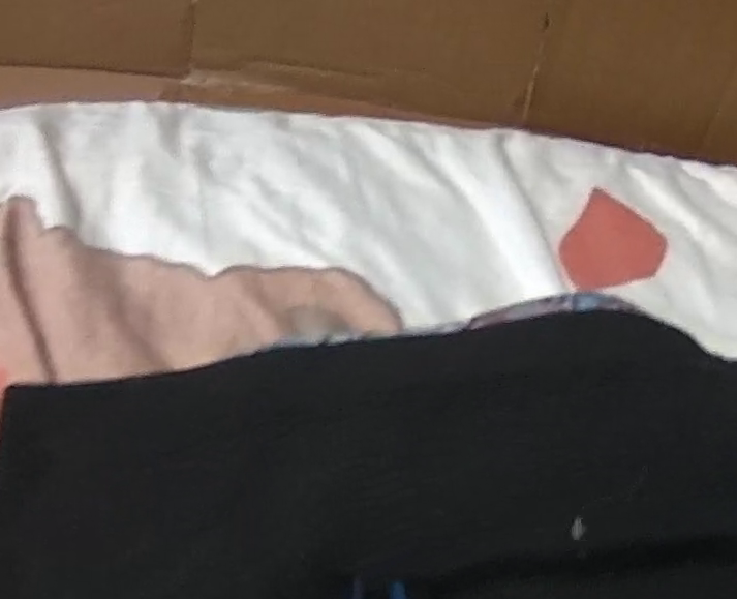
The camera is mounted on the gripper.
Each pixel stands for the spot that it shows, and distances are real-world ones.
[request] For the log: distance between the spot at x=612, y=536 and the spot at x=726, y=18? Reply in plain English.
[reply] Best guess: 35.2 centimetres.
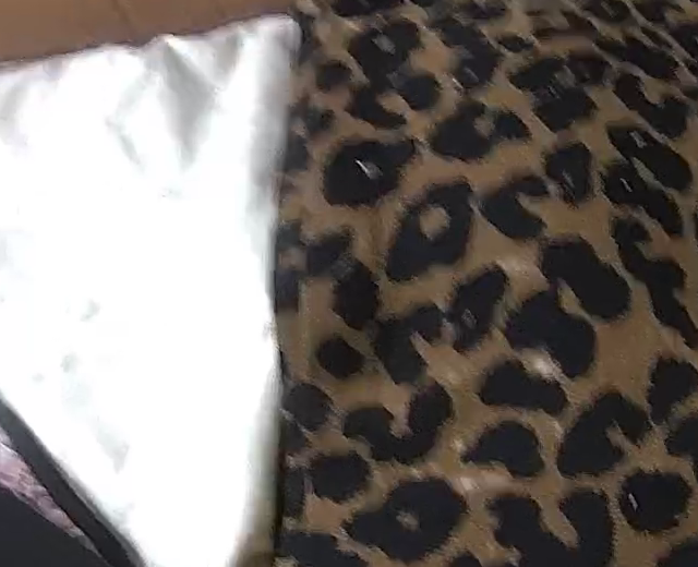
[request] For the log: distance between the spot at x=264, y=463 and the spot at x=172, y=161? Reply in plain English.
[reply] Best guess: 15.5 centimetres.
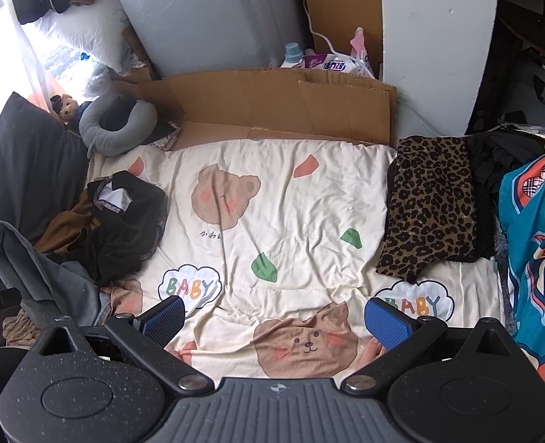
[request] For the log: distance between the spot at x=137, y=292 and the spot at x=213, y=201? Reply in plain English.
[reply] Best guess: 32.5 centimetres.
